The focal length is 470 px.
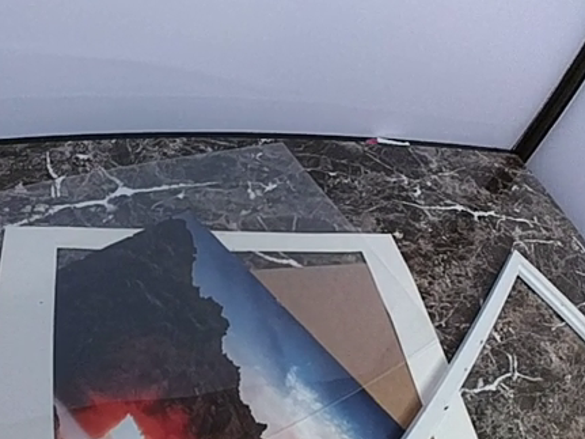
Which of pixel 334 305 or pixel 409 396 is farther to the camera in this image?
pixel 334 305

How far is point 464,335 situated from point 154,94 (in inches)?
17.08

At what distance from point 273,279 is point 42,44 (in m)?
0.33

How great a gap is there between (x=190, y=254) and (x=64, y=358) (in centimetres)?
15.0

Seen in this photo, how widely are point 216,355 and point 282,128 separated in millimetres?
362

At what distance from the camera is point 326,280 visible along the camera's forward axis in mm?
447

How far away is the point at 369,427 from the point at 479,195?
1.474ft

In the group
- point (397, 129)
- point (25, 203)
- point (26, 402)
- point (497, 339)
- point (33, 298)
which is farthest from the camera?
point (397, 129)

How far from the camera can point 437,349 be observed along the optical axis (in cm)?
43.4

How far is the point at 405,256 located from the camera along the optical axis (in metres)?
0.52

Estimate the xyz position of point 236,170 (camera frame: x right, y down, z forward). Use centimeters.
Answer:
(-6.2, -5.5, 51.7)

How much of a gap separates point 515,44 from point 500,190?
0.24 m

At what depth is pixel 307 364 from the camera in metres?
0.38

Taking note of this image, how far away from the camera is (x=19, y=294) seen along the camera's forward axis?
0.32 m

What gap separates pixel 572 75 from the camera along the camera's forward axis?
0.78 m

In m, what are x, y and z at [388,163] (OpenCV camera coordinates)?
(0.136, -0.078, 0.644)

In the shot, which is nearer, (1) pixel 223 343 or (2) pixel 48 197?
(1) pixel 223 343

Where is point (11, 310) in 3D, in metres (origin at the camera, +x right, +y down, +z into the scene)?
(-0.217, 0.069, 0.310)

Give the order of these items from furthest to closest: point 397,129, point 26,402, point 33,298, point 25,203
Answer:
point 397,129 > point 25,203 > point 33,298 > point 26,402

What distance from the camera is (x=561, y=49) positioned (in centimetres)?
73.4

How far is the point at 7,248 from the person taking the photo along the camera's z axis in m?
0.35

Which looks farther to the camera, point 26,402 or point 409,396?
point 409,396

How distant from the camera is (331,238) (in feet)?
1.62
